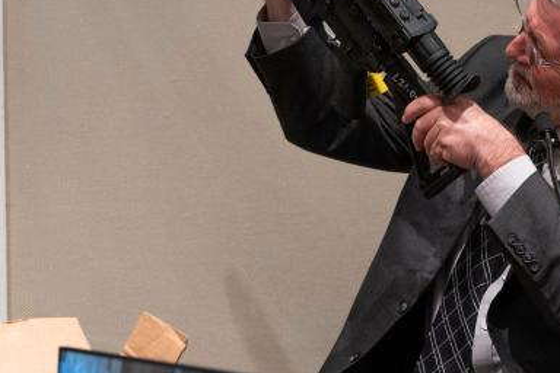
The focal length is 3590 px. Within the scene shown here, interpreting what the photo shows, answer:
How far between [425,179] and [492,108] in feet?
1.62

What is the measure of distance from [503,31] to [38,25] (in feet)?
3.04

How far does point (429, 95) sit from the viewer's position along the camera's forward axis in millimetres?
5391

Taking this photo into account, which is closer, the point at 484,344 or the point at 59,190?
the point at 484,344

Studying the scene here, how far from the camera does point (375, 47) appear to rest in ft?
17.7

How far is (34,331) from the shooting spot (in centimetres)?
458

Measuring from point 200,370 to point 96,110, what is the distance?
3263mm

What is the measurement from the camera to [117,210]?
6.51 m

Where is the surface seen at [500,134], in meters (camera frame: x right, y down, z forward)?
(0.32, -0.08, 5.24)

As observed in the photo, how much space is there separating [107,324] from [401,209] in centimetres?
87

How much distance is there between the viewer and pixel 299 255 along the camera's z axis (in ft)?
21.8

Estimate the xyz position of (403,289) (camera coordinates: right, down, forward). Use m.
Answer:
(0.19, 0.16, 5.67)

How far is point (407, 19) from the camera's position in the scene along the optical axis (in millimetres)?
5252

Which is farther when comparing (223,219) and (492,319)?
(223,219)

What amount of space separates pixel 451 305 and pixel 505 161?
44cm

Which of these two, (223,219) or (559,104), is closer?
(559,104)

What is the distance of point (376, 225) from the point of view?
265 inches

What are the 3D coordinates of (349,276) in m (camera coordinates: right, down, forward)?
(0.13, 0.17, 6.71)

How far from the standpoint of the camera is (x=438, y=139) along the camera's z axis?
5.31m

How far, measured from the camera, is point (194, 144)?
6554 millimetres

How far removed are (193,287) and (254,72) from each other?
18.5 inches
